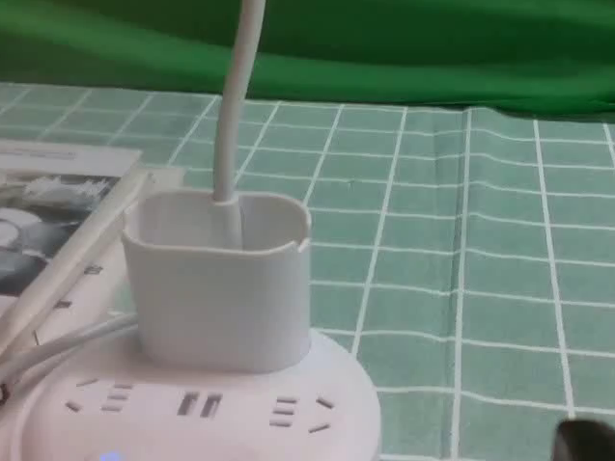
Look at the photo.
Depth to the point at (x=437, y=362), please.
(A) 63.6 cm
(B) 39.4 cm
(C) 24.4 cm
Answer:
B
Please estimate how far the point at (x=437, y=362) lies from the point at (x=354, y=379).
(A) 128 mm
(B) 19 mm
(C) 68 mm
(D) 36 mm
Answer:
C
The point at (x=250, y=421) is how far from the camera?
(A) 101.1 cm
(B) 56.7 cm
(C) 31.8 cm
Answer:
C
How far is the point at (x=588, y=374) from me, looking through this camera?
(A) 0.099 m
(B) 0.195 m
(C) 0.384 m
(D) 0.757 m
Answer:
C
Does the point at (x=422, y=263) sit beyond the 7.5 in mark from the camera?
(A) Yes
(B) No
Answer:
A
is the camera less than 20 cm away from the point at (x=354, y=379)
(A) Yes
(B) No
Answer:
B
